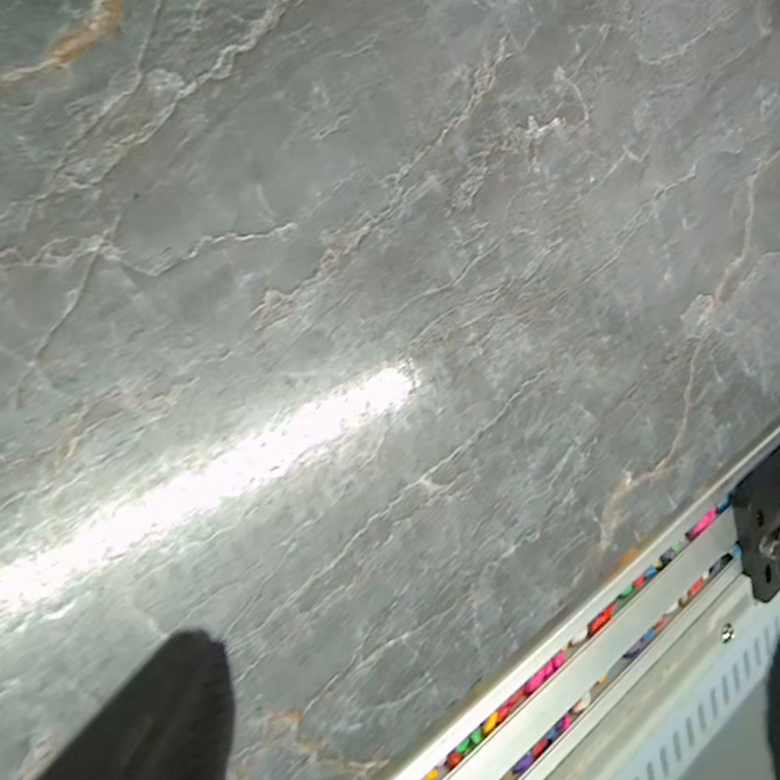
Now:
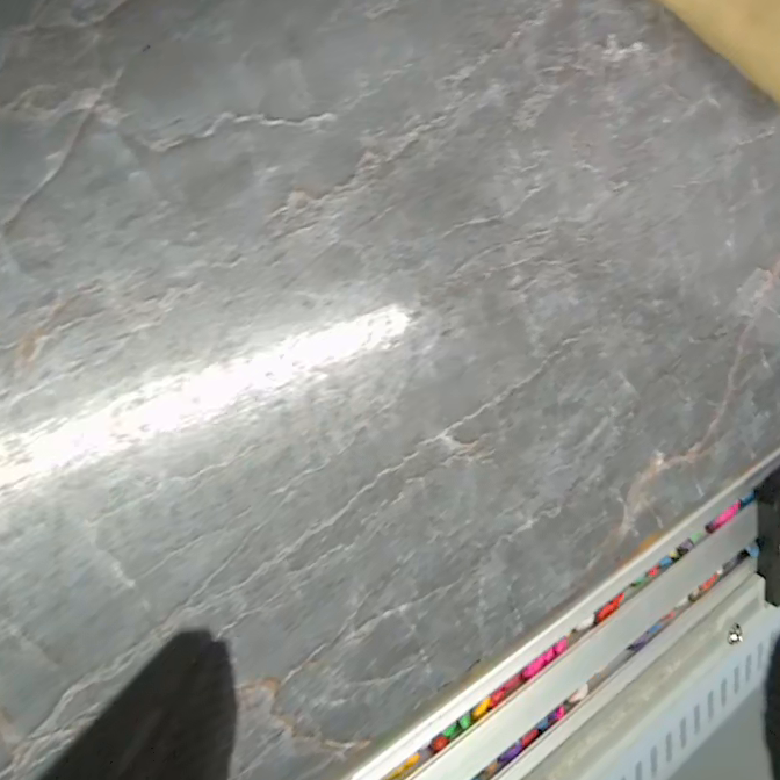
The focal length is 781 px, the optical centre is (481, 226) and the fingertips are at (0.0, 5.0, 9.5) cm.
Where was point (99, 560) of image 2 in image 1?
[136, 618]
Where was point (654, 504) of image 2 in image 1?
[629, 519]
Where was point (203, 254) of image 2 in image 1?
[198, 353]
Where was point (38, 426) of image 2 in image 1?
[78, 511]
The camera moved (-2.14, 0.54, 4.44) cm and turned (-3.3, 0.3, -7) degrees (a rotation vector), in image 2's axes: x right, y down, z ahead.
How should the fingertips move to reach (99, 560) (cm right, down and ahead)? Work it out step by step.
Same point in image 1: (136, 618)
Lens distortion: small, but non-square pixels can throw off triangulation
Estimated depth ≈ 19.4 cm
Right of the camera ≈ -9.5 cm
Down from the camera ≈ 7.8 cm
Offset = (right, down, depth) - fingertips = (-9.5, 7.8, 19.4) - (0.0, 5.0, 9.5) = (-9.5, 2.8, 9.9) cm
If I closed now, would that point be between the fingertips? no
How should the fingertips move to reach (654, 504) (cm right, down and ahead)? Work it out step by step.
Same point in image 1: (629, 519)
Lens distortion: small
With the camera's turn undone = (629, 519) rotated by (3.3, -0.3, 7) degrees = (589, 484)
Parallax in x = 589 - 654 = -65 px
Pixels from centre = 589 - 481 = 108 px
Depth = (focal length × move right - pixels from centre × move ahead) / parallax = (781 × (-2.14) - 108 × 4.44) / (-65) = (-1671.34 - 479.52) / (-65) = -2150.86 / (-65) = 33.1 cm
Right of the camera ≈ 7.3 cm
Down from the camera ≈ 11.1 cm
Offset = (right, down, depth) - fingertips = (7.3, 11.1, 33.1) - (0.0, 5.0, 9.5) = (7.3, 6.1, 23.6) cm
If I closed now, would that point be between the fingertips? no
